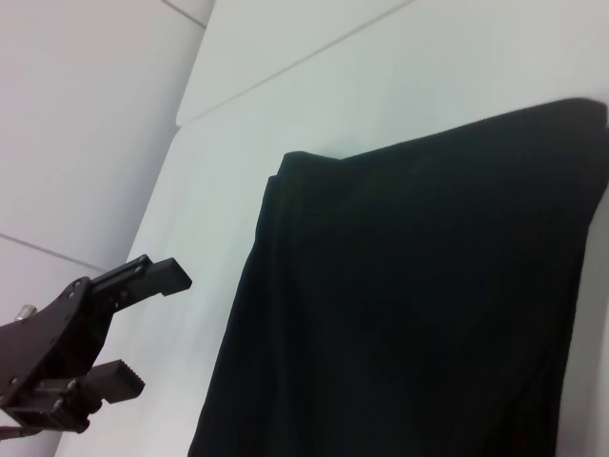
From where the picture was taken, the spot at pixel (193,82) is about 84.8 cm away.
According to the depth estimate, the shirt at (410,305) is 31.8 cm from the camera.
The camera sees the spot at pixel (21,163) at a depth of 77.0 cm.
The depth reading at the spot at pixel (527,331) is 25.7 cm.
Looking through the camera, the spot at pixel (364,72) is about 46.5 cm away.
